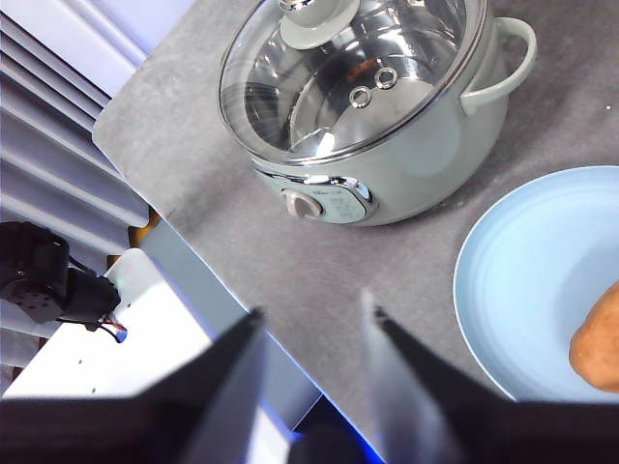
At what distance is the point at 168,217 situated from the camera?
1.880 ft

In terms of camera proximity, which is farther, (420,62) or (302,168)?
(420,62)

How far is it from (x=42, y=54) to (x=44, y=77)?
63 mm

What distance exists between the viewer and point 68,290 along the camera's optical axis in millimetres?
489

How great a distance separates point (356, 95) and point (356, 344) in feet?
0.870

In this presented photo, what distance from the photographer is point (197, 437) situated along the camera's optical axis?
0.238ft

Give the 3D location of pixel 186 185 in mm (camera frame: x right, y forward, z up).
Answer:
(-175, 584, 61)

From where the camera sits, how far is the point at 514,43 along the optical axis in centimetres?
44.8

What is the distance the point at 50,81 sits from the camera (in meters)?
1.209

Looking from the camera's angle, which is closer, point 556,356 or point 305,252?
point 556,356

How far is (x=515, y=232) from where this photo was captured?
0.362 meters

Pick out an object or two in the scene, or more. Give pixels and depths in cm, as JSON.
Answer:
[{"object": "steamer", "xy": [416, 155], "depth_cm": 32.9}, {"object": "white stand", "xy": [107, 339], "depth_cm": 59.3}]

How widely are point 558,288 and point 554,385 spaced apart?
0.072 m

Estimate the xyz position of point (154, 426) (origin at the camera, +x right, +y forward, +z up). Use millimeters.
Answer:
(-21, 55, -25)

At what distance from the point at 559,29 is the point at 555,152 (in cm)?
14.3

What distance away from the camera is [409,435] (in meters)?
0.090

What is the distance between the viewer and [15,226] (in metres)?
0.432

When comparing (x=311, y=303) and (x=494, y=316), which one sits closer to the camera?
(x=494, y=316)
